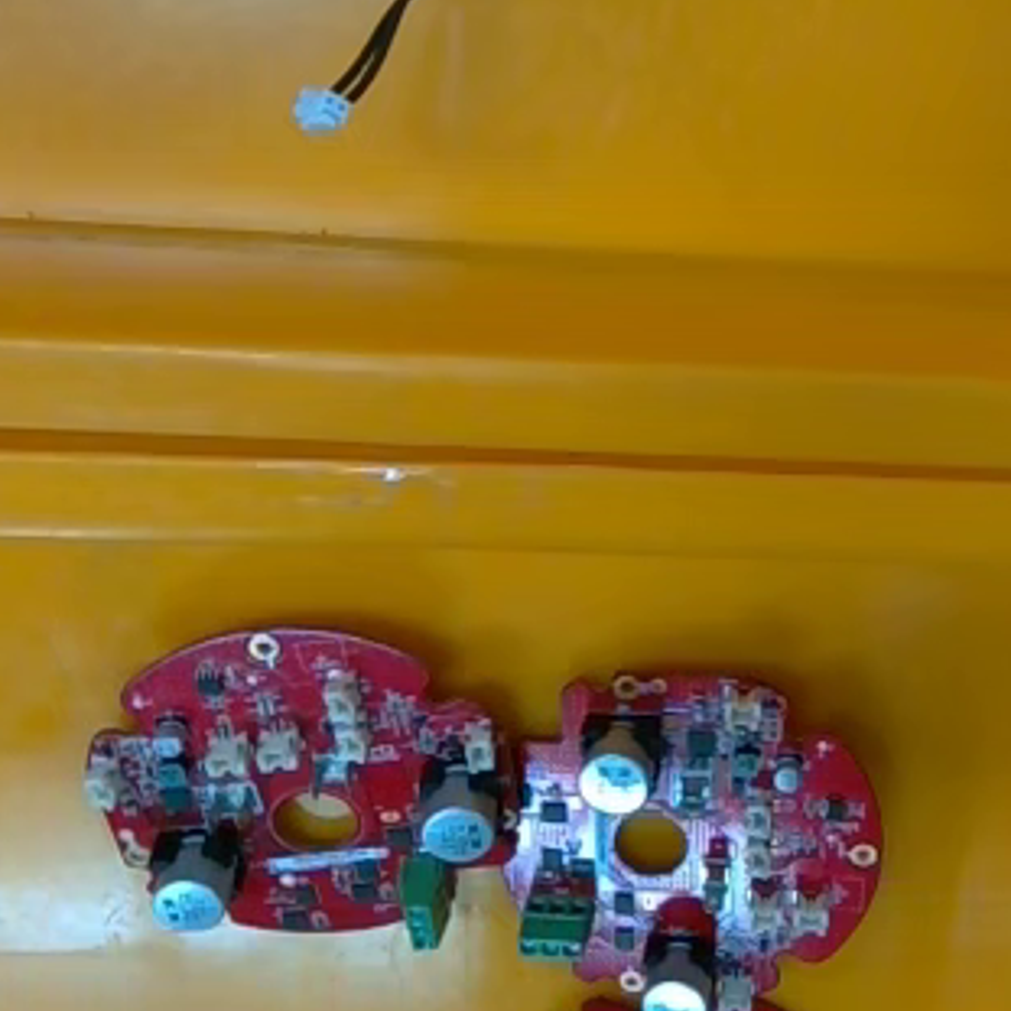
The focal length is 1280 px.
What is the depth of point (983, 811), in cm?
31.2
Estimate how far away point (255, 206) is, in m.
0.25
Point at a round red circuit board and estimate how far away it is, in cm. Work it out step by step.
Position in the image: (772, 843)
Edges: (523, 796), (877, 882)
Size in the image = √((877 − 523)² + (882 − 796)²) = 364 px
Actual size ≈ 8.5 cm
Depth = focal length × actual size ÷ size in the image = 1280 × 8.5 ÷ 364 = 29.9 cm
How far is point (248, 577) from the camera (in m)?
0.27
